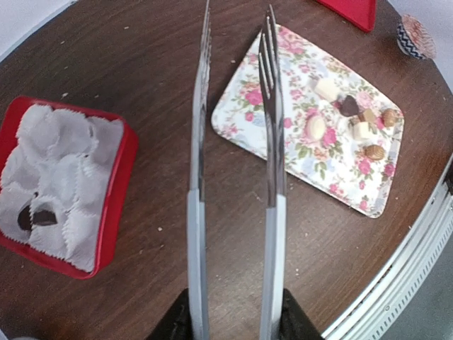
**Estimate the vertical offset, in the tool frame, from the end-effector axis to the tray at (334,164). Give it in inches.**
down 1.2 in

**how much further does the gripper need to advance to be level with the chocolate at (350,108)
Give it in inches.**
10.9 in

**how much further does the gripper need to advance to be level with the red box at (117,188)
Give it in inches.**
6.0 in

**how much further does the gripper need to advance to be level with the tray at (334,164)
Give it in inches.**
9.6 in

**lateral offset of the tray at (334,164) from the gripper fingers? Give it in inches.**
right 5.7 in

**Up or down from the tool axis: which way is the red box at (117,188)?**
down

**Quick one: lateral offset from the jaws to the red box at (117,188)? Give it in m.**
left 0.130 m

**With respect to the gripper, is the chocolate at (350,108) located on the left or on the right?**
right

